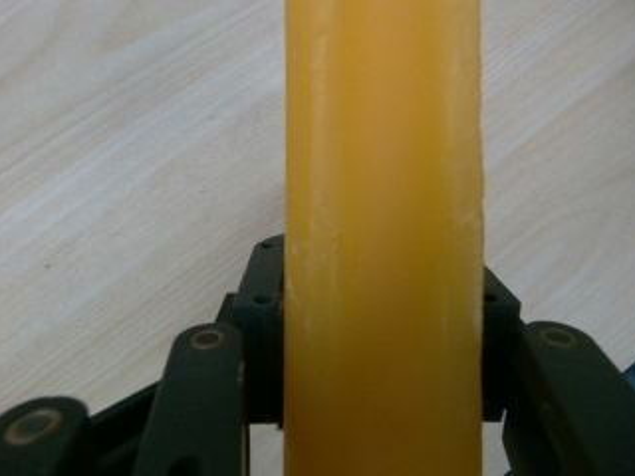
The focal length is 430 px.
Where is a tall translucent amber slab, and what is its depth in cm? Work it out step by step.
Position in the image: (383, 151)
Opposite edges: (286, 237), (481, 237)
Size in pixels = 481 − 286 = 195 px
Physical size ≈ 3.1 cm
Depth = focal length × physical size / size in pixels = 430 × 3.1 / 195 = 6.8 cm
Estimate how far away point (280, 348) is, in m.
0.080
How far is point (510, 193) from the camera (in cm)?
19.0
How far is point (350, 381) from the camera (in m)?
0.066
